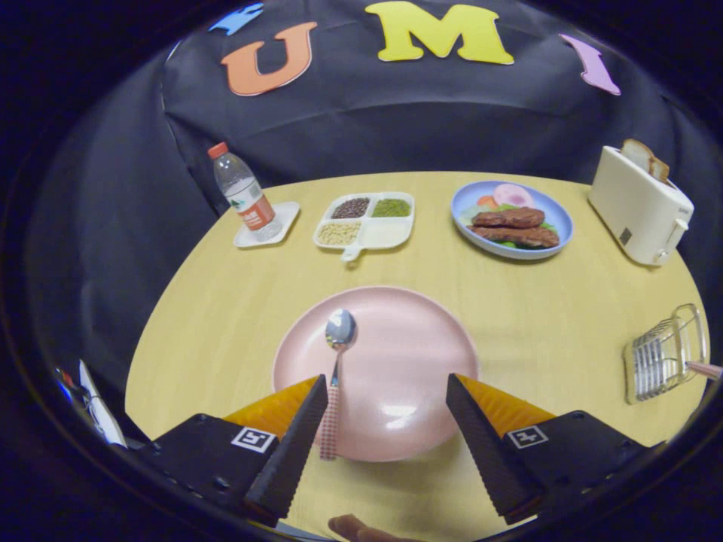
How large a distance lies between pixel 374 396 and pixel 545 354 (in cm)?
19.4

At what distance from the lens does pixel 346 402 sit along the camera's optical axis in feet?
0.700

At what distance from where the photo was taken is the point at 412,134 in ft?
1.768

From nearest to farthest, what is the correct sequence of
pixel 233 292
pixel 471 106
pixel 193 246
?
pixel 233 292 → pixel 471 106 → pixel 193 246

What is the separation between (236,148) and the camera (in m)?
0.632

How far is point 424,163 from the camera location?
0.601 meters

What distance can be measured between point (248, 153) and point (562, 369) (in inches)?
37.58

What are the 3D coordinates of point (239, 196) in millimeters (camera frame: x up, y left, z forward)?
(149, 219, 370)

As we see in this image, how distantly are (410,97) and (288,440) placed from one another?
71.6cm

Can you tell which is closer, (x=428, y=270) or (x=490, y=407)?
(x=490, y=407)

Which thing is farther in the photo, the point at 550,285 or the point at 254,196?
the point at 254,196

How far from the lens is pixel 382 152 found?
0.601 meters

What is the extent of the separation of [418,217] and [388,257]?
0.116 metres

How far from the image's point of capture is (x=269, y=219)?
430 mm

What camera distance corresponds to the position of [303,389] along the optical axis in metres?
0.124

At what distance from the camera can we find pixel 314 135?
587 mm

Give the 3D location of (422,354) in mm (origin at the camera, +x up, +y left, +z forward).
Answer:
(-101, -62, 234)

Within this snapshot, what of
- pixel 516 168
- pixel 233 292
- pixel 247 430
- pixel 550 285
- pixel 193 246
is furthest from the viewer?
pixel 193 246

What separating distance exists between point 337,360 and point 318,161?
64.5cm

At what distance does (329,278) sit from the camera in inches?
13.91

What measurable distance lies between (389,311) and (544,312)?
0.195 meters

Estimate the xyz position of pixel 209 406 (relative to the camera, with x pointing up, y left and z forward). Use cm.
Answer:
(-20.9, 22.0, 23.1)

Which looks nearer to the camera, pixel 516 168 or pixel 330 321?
pixel 330 321
